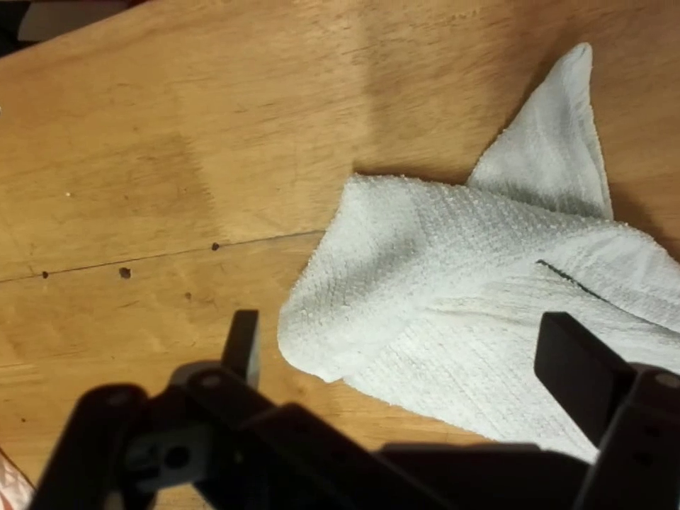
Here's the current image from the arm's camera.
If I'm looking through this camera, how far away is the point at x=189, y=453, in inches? 4.4 inches
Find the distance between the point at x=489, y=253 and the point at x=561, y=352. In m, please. 0.122 meters
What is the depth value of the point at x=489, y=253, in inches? 10.6 inches
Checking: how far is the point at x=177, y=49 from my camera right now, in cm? 27.4 centimeters
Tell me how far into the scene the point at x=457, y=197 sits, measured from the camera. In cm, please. 26.8 centimeters
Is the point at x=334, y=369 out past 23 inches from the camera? Nope
